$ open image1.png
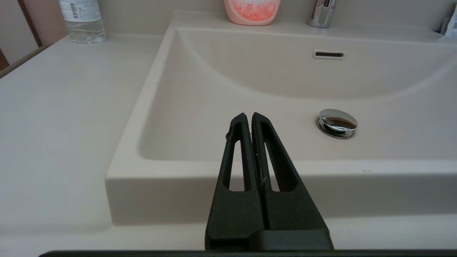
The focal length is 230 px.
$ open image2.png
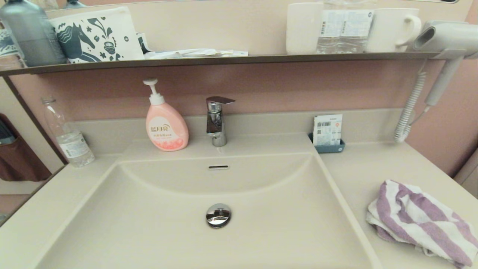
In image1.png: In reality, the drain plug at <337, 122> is 6.4 centimeters wide.
